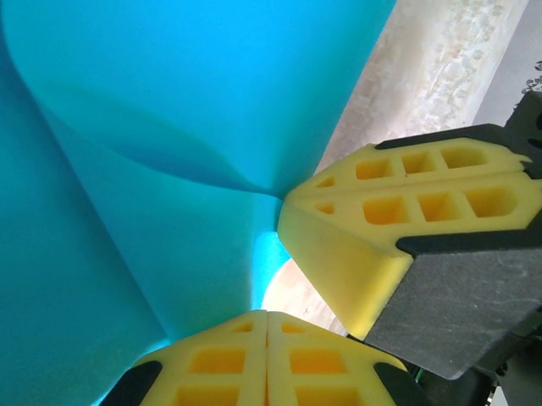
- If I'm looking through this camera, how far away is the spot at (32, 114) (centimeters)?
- 4.5 centimetres.
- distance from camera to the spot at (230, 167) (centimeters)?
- 8.0 centimetres.
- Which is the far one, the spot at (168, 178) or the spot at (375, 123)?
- The spot at (375, 123).
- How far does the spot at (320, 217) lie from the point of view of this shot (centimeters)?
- 7.5 centimetres.
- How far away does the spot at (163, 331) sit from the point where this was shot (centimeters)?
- 8.3 centimetres.
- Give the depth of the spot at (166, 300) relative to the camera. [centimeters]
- 7.8 centimetres.
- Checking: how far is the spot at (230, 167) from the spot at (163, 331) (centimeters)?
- 4.4 centimetres.
